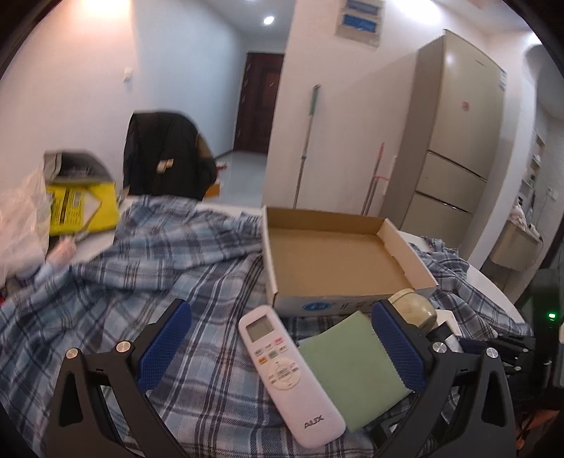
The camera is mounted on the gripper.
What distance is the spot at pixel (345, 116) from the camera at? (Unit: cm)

131.1

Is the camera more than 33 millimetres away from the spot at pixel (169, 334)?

yes

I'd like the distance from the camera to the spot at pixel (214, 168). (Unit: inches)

51.4

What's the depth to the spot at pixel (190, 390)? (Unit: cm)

13.6

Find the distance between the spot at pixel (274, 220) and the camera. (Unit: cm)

36.5

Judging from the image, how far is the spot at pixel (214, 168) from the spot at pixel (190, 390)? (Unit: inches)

53.2

